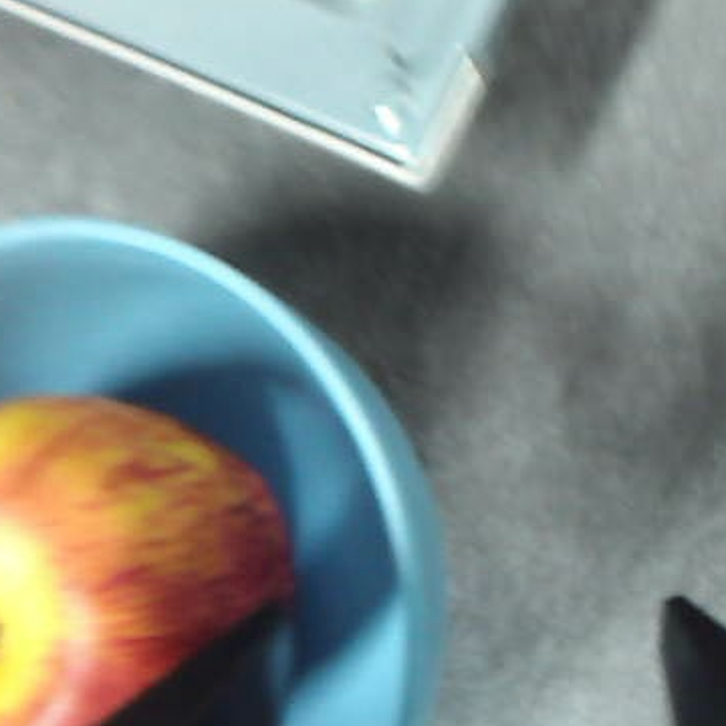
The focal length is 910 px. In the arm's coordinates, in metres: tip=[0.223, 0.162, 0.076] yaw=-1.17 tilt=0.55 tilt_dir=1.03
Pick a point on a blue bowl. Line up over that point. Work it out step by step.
Blue bowl: at (49, 303)
Spot straight below the gripper: (567, 585)
Offset right in the image ~ -0.085 m
Offset up in the image ~ 0.051 m
Image right, in the arm's axes = (cos(yaw), sin(yaw)) = (cos(-1.17), sin(-1.17)) = (0.390, -0.921)
Image up, in the arm's axes = (-sin(yaw), cos(yaw)) = (0.921, 0.390)
Move = offset right * image right + offset up * image up = -0.085 * (0.390, -0.921) + 0.051 * (0.921, 0.390) = (0.014, 0.098) m
Target = tip + move = (0.223, 0.162) + (0.014, 0.098) = (0.237, 0.260) m
Length of the move = sqrt(0.014**2 + 0.098**2) = 0.099 m
Lined up to begin with (within 0.02 m)? 0.099 >= 0.02, so no
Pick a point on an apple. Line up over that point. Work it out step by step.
Apple: at (19, 569)
Spot straight below the gripper: (567, 585)
Offset right in the image ~ -0.062 m
Offset up in the image ~ 0.007 m
Image right, in the arm's axes = (cos(yaw), sin(yaw)) = (cos(-1.17), sin(-1.17)) = (0.390, -0.921)
Image up, in the arm's axes = (-sin(yaw), cos(yaw)) = (0.921, 0.390)
Move = offset right * image right + offset up * image up = -0.062 * (0.390, -0.921) + 0.007 * (0.921, 0.390) = (-0.018, 0.060) m
Target = tip + move = (0.223, 0.162) + (-0.018, 0.060) = (0.205, 0.222) m
Length of the move = sqrt((-0.018)**2 + 0.060**2) = 0.063 m
Lined up to begin with (within 0.02 m)? 0.063 >= 0.02, so no
